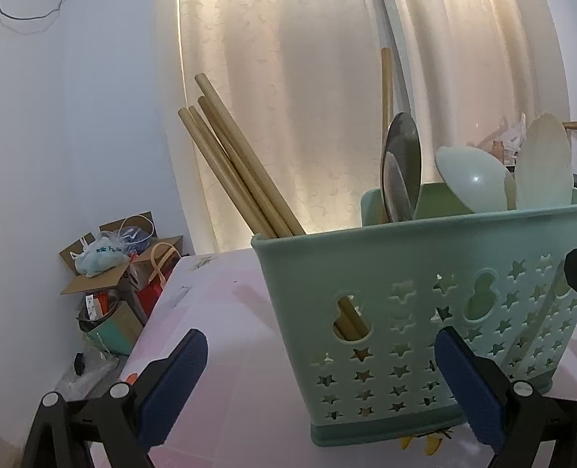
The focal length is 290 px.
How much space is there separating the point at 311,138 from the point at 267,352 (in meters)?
1.131

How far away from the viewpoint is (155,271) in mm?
1095

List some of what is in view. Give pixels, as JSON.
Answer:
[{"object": "pale green spoon", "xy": [471, 181]}, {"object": "metal spoon", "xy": [399, 166]}, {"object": "cream scoop", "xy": [543, 162]}, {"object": "mint-green utensil caddy", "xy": [417, 291]}]

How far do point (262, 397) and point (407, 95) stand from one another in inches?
52.25

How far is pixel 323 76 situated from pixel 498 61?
0.976 m

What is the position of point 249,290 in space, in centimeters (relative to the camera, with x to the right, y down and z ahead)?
(-5.4, 7.6, 37.7)

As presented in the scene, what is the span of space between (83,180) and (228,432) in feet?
5.028

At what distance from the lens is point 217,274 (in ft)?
1.445

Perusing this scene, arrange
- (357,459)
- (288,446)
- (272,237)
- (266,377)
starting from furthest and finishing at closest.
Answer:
(266,377) > (288,446) > (357,459) > (272,237)

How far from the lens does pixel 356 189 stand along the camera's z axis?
4.285 ft

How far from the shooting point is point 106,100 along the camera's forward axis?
1040 mm

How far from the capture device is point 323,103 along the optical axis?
1179 mm

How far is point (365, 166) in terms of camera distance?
1.265 meters

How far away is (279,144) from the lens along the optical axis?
1.257 m

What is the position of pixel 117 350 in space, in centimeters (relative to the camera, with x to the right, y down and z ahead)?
(-75.7, 48.1, 99.5)

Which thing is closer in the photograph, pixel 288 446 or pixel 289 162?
pixel 288 446

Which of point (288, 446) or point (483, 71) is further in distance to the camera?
point (483, 71)

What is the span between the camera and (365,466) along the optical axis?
5.09 inches
